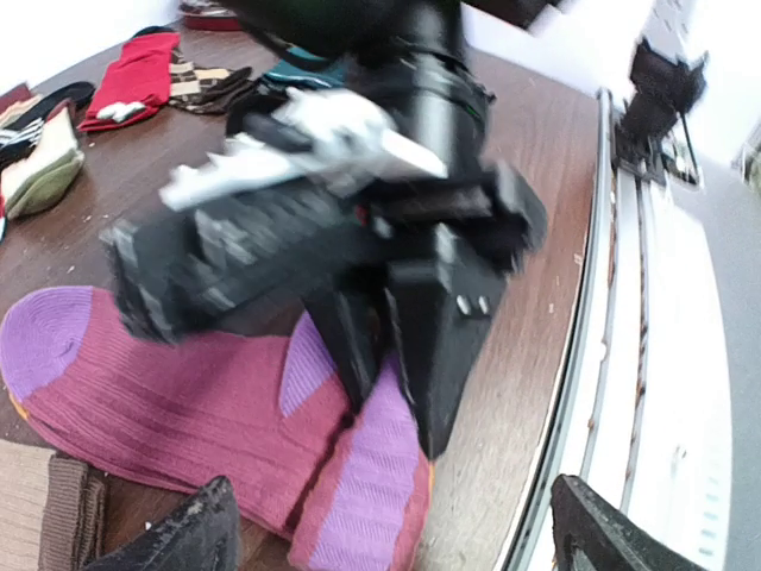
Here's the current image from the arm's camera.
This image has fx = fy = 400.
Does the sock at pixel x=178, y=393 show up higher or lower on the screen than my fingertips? Higher.
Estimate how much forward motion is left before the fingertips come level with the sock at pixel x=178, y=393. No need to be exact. 0.06 metres.
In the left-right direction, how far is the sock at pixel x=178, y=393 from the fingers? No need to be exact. 0.10 metres to the left.
